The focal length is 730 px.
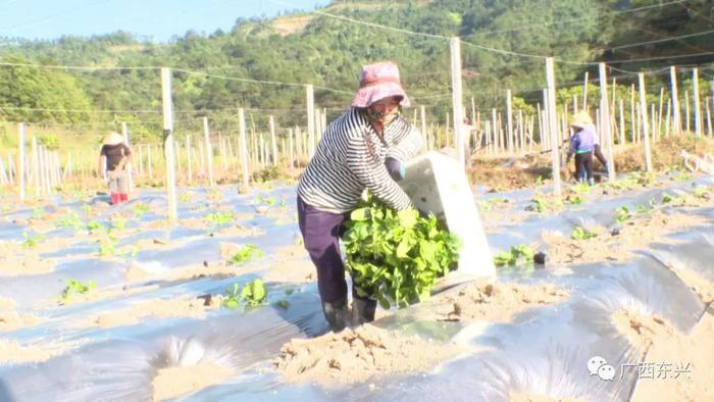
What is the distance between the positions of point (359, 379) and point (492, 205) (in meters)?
7.73

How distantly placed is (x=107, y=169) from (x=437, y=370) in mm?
11179

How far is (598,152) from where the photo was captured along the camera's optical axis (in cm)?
1334

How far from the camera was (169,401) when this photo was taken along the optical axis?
297 cm

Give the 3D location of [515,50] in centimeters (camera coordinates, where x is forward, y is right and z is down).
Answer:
(6116, 1330, -1261)

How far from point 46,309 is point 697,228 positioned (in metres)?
5.16

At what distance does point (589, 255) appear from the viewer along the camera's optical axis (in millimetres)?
4785

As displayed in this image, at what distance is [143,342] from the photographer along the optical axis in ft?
11.7

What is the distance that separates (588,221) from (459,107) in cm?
274

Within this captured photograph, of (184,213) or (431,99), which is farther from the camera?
(431,99)

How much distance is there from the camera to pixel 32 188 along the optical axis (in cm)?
2420

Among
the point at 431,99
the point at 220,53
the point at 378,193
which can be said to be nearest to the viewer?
the point at 378,193

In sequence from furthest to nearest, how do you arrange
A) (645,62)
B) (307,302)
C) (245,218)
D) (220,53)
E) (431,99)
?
(220,53) > (431,99) > (645,62) > (245,218) > (307,302)

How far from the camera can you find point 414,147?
3854 mm

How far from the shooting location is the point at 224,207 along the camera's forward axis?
12.9 m

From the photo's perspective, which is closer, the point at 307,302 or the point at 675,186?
the point at 307,302

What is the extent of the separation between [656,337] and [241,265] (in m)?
3.50

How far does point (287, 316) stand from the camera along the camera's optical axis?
162 inches

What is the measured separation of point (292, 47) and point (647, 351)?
237 feet

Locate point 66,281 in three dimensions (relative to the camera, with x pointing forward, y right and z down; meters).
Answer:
(6.23, -2.48, 0.68)

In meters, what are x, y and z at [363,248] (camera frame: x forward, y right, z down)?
(3.63, 0.03, 0.24)

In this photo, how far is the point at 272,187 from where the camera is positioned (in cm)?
1817

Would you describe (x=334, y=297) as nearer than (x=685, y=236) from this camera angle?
Yes
